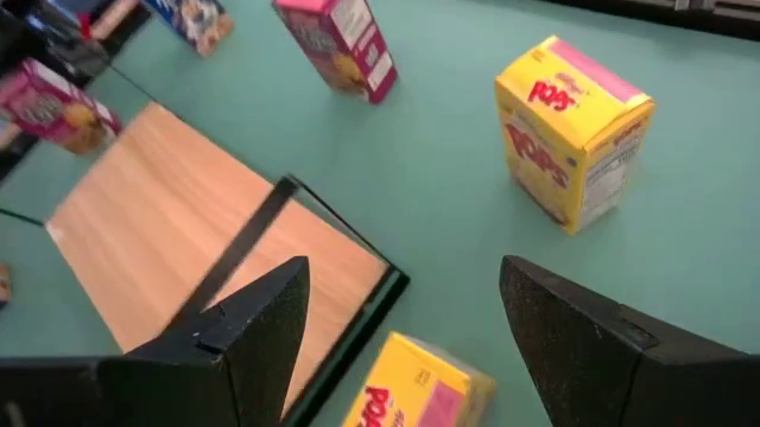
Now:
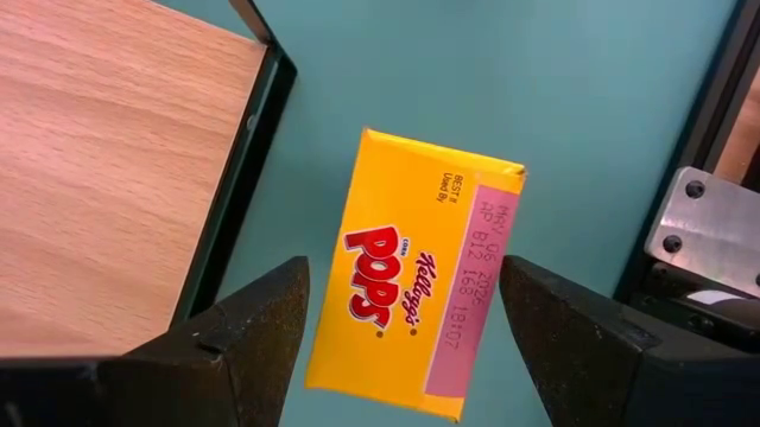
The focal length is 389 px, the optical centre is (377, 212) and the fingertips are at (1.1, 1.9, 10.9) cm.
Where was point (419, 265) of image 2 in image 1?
[396, 417]
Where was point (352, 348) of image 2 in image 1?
out of view
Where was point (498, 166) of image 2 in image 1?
[452, 373]
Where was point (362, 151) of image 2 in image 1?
[388, 344]
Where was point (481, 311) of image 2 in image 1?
out of view
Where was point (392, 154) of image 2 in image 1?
[401, 350]
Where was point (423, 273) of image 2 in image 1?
[397, 422]
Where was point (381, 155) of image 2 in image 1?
[396, 349]
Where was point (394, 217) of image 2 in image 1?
[391, 385]
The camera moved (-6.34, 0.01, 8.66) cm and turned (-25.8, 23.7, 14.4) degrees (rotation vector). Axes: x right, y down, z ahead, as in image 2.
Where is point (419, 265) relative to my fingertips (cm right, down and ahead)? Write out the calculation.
Match in image 1: (396, 417)
Lens distortion: small
Without the rotation = (396, 417) rotated by (25.8, -23.7, -14.4) degrees = (262, 239)
Shift in x = 262 - 419 = -157 px
Pixels from centre = 262 - 377 = -115 px
Depth = (focal length * move right - pixels from centre * move ahead) / shift = (389 * (-6.34) - (-115) * 8.66) / (-157) = (-2466.26 - (-995.9)) / (-157) = -1470.36 / (-157) = 9.4 cm
Right of the camera = (x - centre x) * depth / focal length = (419 - 377) * 9.4 / 389 = 1.0 cm
Down from the camera = (y - centre y) * depth / focal length = (265 - 212) * 9.4 / 389 = 1.3 cm
From the fingertips = (right, down, depth) - fingertips = (1.0, 1.3, 9.4) - (1.1, 1.9, 10.9) = (-0.1, -0.6, -1.5) cm
If I closed now, would that point be between the fingertips? maybe
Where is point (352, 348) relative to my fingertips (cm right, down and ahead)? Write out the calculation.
Match in image 1: out of view, so can't triangulate
Depth by eye ≈ 9.7 cm
Right of the camera = (x - centre x) * depth / focal length = (352 - 377) * 9.7 / 389 = -0.6 cm
Down from the camera = (y - centre y) * depth / focal length = (348 - 212) * 9.7 / 389 = 3.4 cm
From the fingertips = (right, down, depth) - fingertips = (-0.6, 3.4, 9.7) - (1.1, 1.9, 10.9) = (-1.7, 1.5, -1.2) cm
If I closed now, would that point be between the fingertips? maybe
